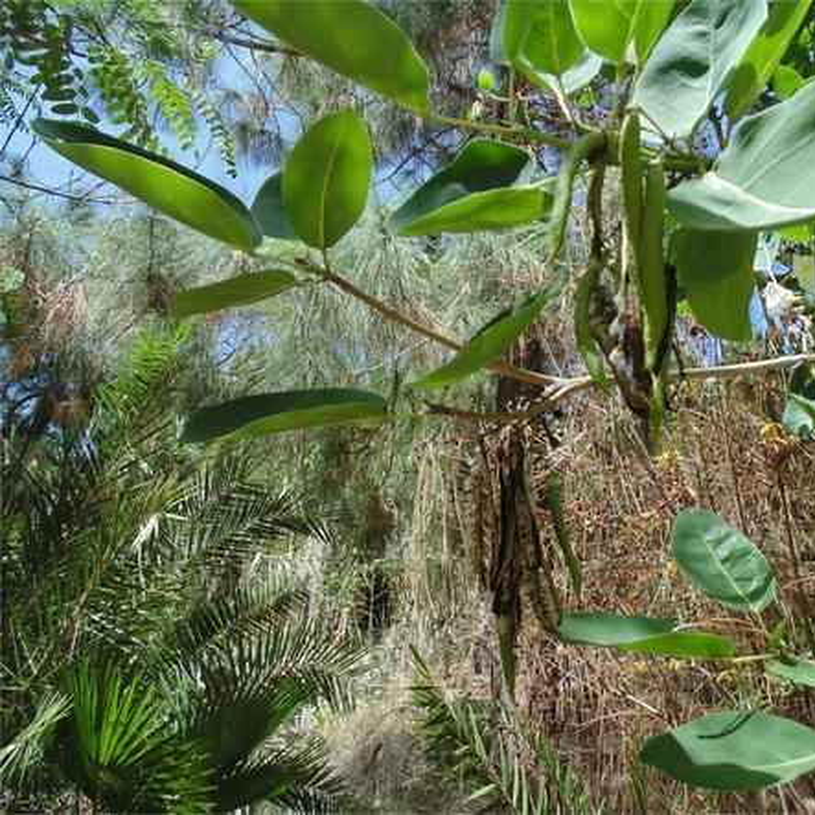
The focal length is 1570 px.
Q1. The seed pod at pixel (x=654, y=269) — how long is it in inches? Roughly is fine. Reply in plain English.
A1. Lengthwise, the seed pod at pixel (x=654, y=269) comes in at around 4 inches.

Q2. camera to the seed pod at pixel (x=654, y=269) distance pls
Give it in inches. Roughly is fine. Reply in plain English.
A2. The picture puts the seed pod at pixel (x=654, y=269) at a depth of 32 inches.

